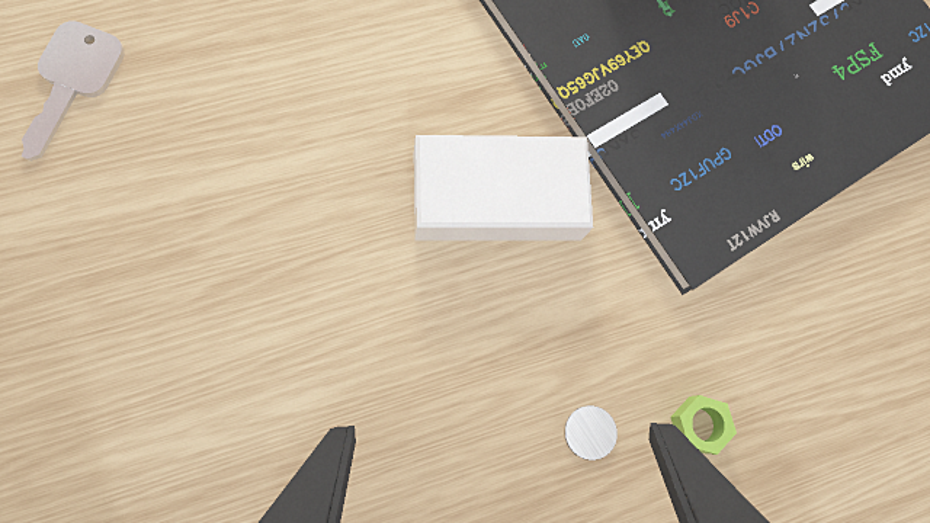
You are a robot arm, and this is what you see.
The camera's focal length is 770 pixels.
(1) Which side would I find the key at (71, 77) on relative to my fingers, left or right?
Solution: left
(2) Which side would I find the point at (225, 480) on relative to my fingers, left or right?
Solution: left
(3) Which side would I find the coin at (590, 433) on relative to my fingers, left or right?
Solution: right
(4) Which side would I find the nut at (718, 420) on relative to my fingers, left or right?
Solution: right
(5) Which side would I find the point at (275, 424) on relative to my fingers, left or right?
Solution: left
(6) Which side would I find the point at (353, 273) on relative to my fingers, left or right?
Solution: left
